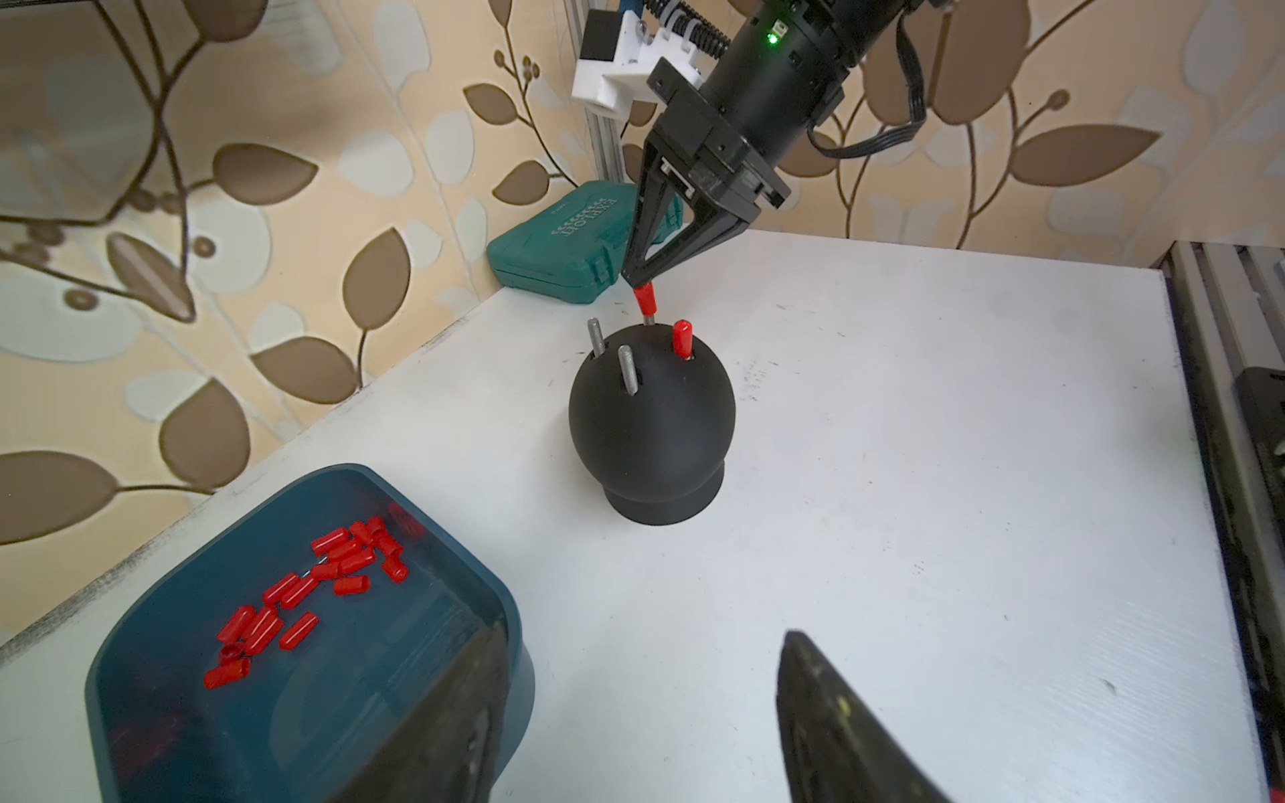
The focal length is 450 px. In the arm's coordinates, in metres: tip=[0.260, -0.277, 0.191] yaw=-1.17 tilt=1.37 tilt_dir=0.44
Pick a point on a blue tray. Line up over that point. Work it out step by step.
Blue tray: pixel (274, 737)
Where the gripper would land: below the image
Offset right in the image ≈ -0.252 m
Offset up in the image ≈ 0.047 m
Image right, in the arm's axes = (cos(yaw), sin(yaw)) = (cos(-1.17), sin(-1.17)) = (0.390, -0.921)
Image up, in the arm's axes = (-sin(yaw), cos(yaw)) = (0.921, 0.390)
Move = offset right · image right + offset up · image up = -0.252 · (0.390, -0.921) + 0.047 · (0.921, 0.390) = (-0.055, 0.250) m
New position = tip + move = (0.260, -0.277) + (-0.055, 0.250) = (0.205, -0.027) m
Length of the move = √((-0.055)² + 0.250²) = 0.256 m
Lined up before moving (within 0.02 m)? 0.256 ≥ 0.02, so no
